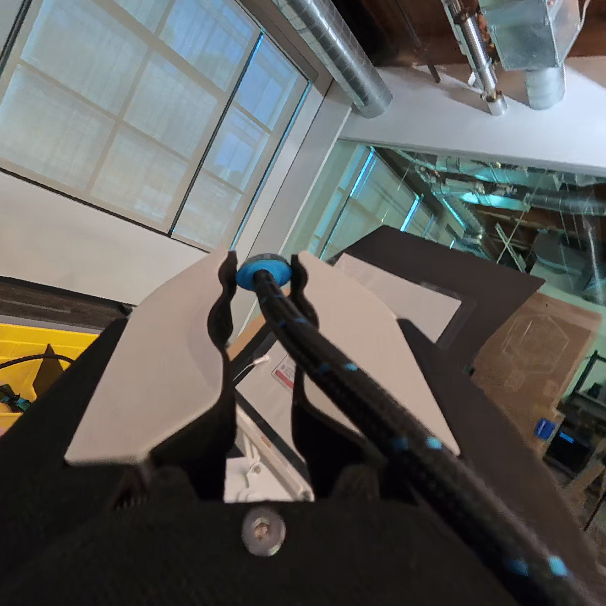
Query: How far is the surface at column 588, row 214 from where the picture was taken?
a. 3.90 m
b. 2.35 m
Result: a
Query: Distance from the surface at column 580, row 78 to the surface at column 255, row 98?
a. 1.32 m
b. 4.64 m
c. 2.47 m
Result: c
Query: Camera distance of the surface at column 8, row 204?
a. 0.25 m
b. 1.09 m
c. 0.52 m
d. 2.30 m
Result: d
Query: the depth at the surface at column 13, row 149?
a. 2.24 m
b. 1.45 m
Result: a
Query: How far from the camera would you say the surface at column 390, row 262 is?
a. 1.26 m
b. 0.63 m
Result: b
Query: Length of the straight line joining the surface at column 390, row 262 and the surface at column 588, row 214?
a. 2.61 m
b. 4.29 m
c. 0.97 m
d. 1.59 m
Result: b
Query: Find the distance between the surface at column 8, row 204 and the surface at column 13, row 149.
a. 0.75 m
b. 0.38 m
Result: b
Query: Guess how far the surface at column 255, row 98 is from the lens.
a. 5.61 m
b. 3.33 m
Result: b
